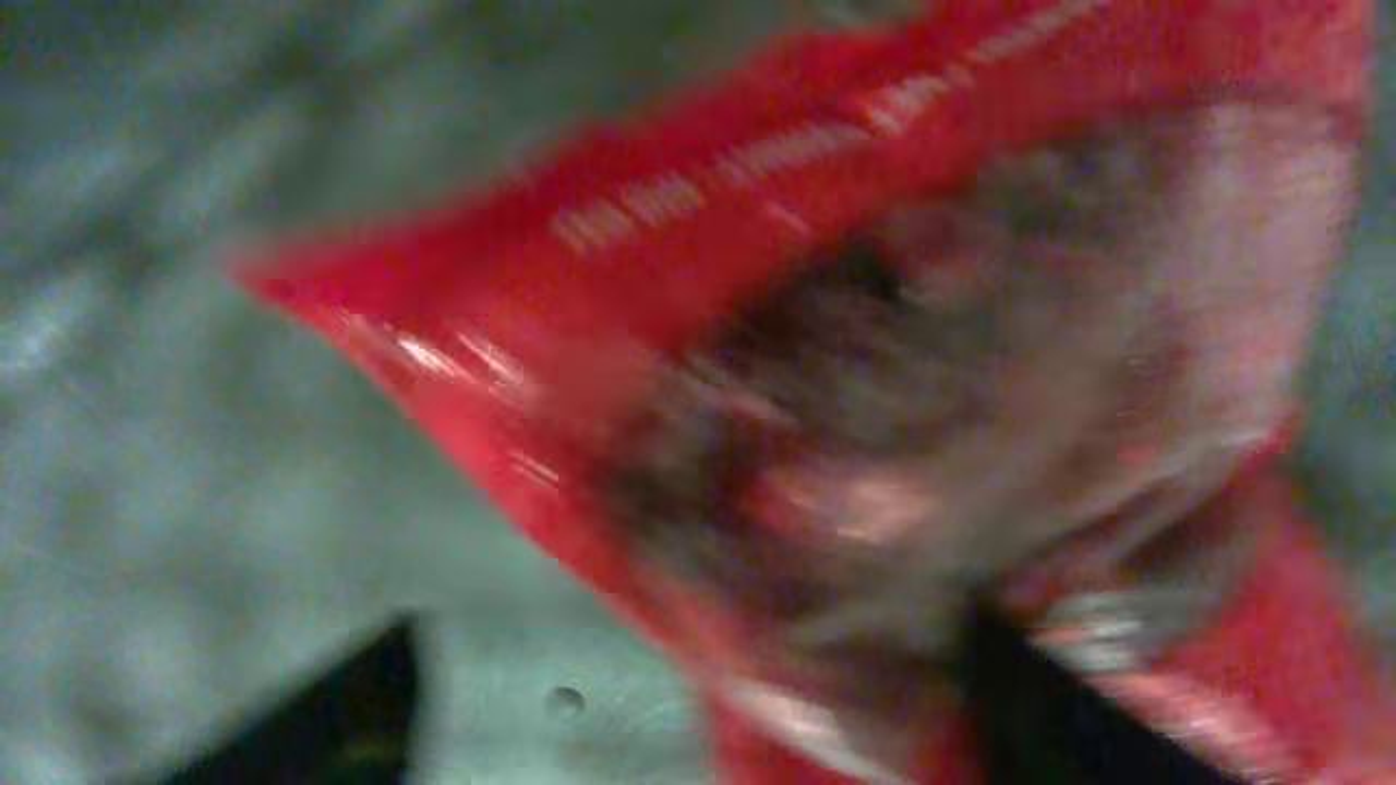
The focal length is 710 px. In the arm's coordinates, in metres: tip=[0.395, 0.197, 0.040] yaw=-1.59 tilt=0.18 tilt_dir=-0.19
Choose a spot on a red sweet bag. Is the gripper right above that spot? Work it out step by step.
Red sweet bag: pixel (845, 352)
Spot straight below the gripper: (691, 576)
Error right in the image ≈ 0.022 m
Error up in the image ≈ 0.035 m
Image right, in the arm's axes = (cos(yaw), sin(yaw)) = (cos(-1.59), sin(-1.59)) = (-0.019, -1.000)
Image up, in the arm's axes = (-sin(yaw), cos(yaw)) = (1.000, -0.019)
Move = error right × image right + error up × image up = 0.022 × (-0.019, -1.000) + 0.035 × (1.000, -0.019) = (0.035, -0.023) m
Goal = tip + move = (0.395, 0.197) + (0.035, -0.023) = (0.430, 0.174) m
Distance to move = √(0.035² + (-0.023)²) = 0.042 m
Lined up (within 0.02 m)? 0.042 ≥ 0.02, so no
